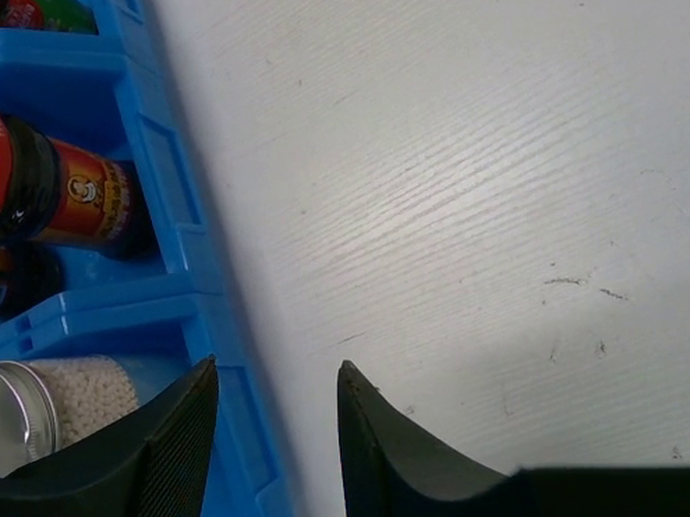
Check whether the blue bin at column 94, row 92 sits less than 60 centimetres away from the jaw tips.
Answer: Yes
